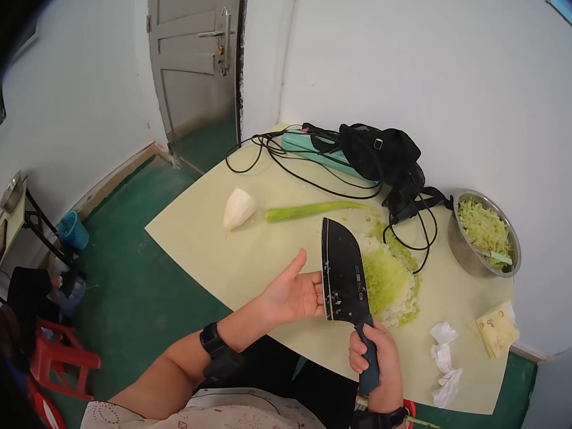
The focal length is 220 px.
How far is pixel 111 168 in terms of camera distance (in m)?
1.481

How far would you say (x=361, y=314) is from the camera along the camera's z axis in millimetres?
284

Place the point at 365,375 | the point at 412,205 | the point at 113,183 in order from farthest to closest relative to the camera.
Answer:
the point at 113,183, the point at 412,205, the point at 365,375

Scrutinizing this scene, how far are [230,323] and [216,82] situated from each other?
2.930 feet

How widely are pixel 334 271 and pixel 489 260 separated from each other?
0.472m

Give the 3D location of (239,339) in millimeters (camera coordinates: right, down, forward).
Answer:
(-72, 180, 279)

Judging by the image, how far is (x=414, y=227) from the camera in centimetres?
50.6

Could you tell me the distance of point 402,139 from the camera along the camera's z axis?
1.493 feet

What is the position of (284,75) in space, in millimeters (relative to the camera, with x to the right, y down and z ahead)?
(-18, -470, 642)

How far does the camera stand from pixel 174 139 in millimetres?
1377

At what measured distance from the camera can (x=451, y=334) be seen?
30.9 cm

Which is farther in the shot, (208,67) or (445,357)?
(208,67)

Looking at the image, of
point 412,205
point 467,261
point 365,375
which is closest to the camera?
point 365,375

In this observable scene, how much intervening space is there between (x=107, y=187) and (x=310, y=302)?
194.1cm

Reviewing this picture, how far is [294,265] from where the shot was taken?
309 millimetres

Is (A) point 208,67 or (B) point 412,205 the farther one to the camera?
(A) point 208,67

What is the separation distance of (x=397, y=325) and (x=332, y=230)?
23.6cm

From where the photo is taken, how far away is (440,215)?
0.538 m

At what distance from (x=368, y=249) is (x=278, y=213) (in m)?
0.208

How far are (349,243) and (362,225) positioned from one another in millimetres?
178

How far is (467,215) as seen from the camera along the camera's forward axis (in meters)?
0.460

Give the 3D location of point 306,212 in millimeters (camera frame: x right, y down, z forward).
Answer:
(46, -5, 503)

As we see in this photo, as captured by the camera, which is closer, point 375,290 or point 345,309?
point 345,309
